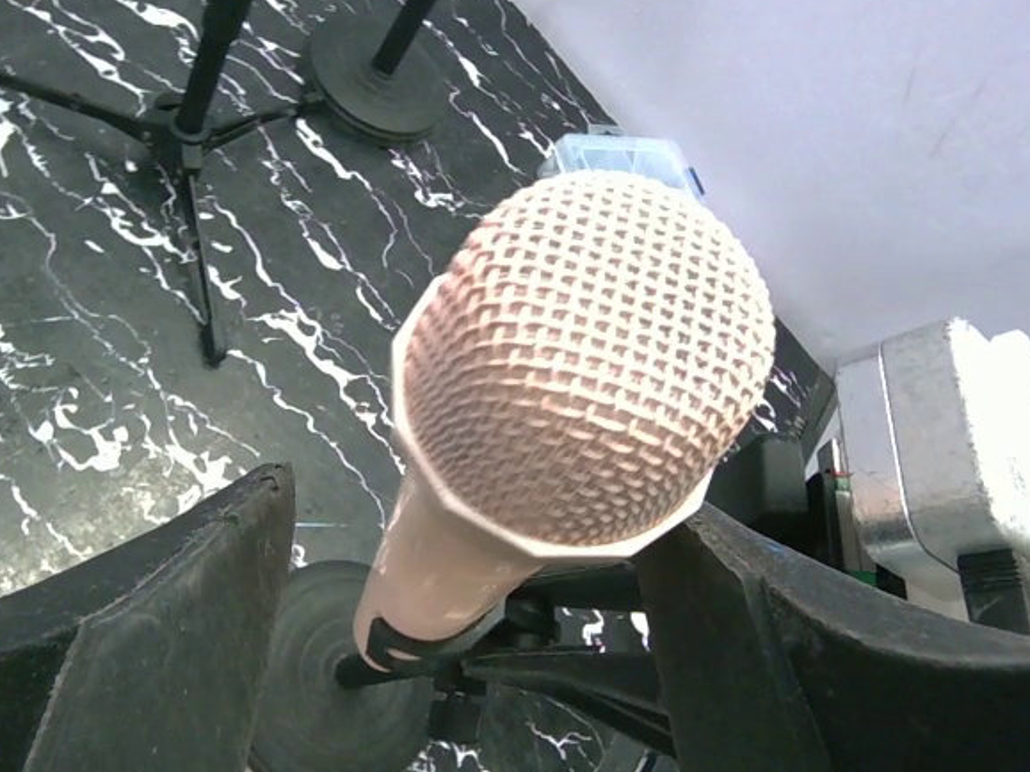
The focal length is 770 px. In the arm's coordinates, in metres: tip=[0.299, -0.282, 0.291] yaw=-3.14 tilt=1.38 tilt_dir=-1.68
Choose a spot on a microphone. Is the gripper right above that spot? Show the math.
Microphone: at (582, 349)
Going straight down, the gripper lands at: (176, 657)
Gap right in the picture ≈ -0.023 m (measured in the arm's xy plane; from this camera angle, the point appears right of the landing spot)
Gap up in the picture ≈ -0.011 m (measured in the arm's xy plane; from this camera angle, the point appears above the landing spot)
Picture right, in the arm's axes = (cos(yaw), sin(yaw)) = (cos(-3.14), sin(-3.14)) = (-1.000, -0.002)
Picture up, in the arm's axes = (-sin(yaw), cos(yaw)) = (0.002, -1.000)
Move = gap right × picture right + gap up × picture up = -0.023 × (-1.000, -0.002) + (-0.011) × (0.002, -1.000) = (0.023, 0.011) m
New position = tip + move = (0.299, -0.282) + (0.023, 0.011) = (0.322, -0.271) m
Length of the move = √(0.023² + 0.011²) = 0.025 m
Lined up (within 0.02 m)? 0.025 ≥ 0.02, so no
